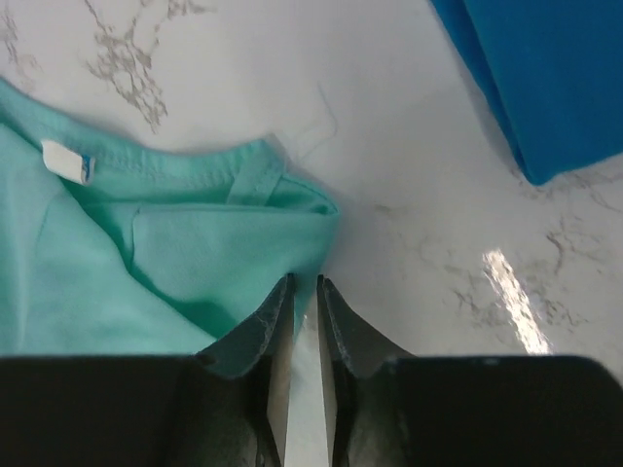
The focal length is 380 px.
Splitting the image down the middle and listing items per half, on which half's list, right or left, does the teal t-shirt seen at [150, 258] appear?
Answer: Left.
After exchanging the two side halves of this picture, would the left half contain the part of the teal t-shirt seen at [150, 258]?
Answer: No.
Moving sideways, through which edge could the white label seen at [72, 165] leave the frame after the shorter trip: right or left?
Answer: Left.
